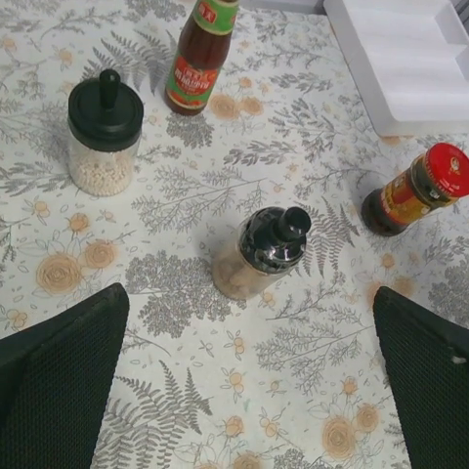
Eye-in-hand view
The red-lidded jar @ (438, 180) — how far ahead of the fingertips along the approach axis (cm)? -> ~25.0 cm
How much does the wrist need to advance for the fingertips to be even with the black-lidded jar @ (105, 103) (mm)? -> ~223 mm
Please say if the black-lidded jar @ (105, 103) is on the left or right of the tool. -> left
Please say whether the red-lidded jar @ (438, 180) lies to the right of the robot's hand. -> yes
